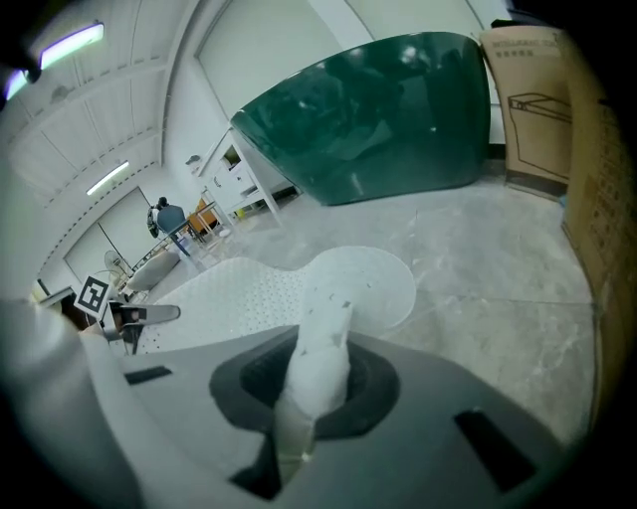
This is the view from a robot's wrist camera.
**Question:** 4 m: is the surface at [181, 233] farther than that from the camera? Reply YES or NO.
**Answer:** NO

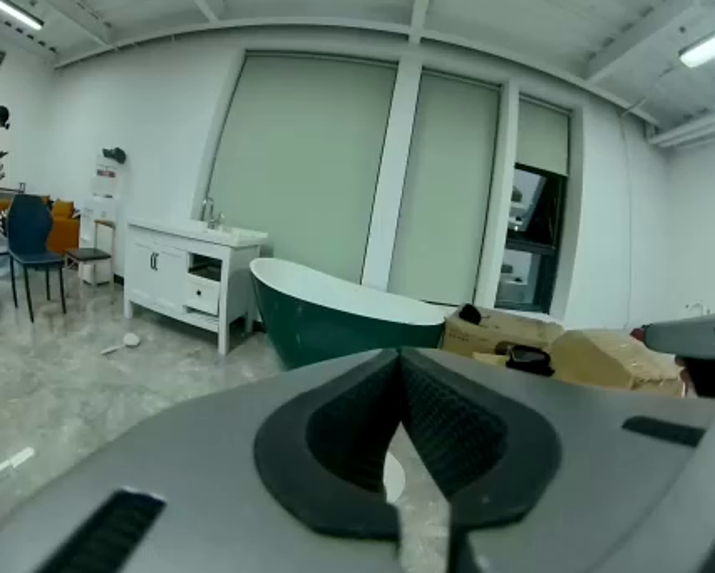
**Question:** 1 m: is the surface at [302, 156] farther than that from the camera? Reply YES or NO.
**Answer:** YES

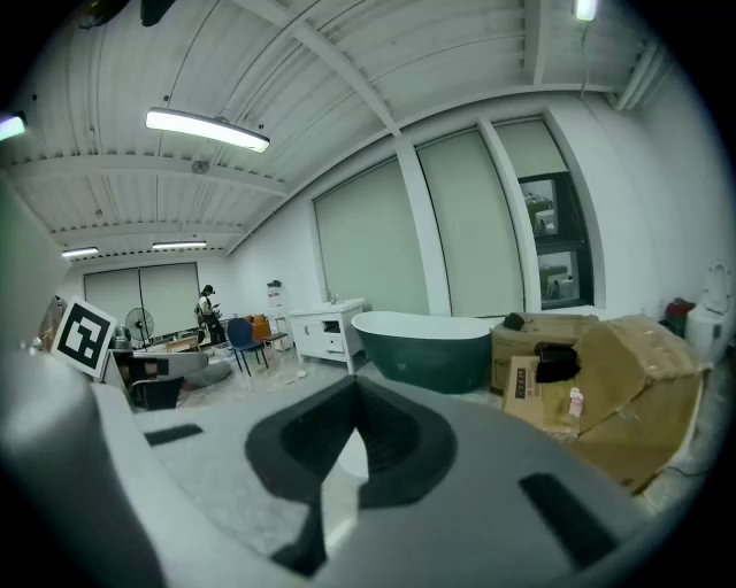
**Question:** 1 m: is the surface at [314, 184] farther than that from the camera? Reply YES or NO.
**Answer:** YES

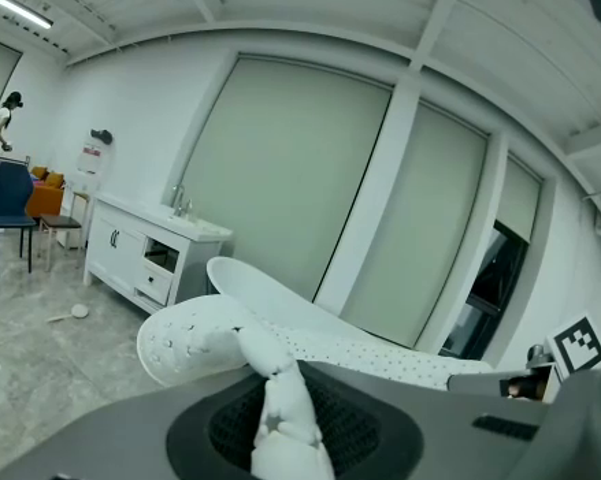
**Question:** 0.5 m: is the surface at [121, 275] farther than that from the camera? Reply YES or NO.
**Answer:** YES

